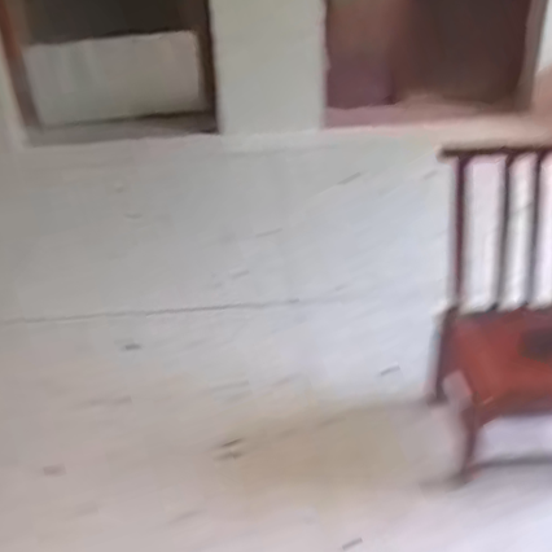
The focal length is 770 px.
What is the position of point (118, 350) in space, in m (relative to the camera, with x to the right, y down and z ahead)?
(-0.437, 0.207, 2.123)

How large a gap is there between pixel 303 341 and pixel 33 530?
0.855m

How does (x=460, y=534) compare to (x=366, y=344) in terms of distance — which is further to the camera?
(x=366, y=344)

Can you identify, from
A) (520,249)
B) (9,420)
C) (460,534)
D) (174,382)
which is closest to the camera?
(460,534)

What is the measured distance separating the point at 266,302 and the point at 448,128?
3.563ft

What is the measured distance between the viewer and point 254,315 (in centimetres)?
221.9

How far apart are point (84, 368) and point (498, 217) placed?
1180 millimetres

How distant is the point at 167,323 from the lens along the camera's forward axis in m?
2.176

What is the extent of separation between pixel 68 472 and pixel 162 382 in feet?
1.160

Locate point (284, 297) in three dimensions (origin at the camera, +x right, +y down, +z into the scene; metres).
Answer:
(0.025, 0.063, 2.274)

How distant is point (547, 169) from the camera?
1.594 metres

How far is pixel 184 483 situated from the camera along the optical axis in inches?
66.83

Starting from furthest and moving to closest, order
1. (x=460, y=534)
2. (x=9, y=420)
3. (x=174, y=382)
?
(x=9, y=420) → (x=174, y=382) → (x=460, y=534)

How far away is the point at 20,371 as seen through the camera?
223.1cm

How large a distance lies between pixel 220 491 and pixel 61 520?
1.125ft

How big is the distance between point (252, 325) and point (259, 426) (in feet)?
1.448

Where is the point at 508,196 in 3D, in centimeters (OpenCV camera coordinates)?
(49.7, -17.1, 164.5)

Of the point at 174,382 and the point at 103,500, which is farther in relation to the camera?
the point at 174,382

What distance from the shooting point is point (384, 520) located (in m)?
1.602

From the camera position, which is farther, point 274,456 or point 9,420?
point 9,420

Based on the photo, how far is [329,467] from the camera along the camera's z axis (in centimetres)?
171.7

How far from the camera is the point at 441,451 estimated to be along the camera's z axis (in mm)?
1723

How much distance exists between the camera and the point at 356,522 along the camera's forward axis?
1.599 m
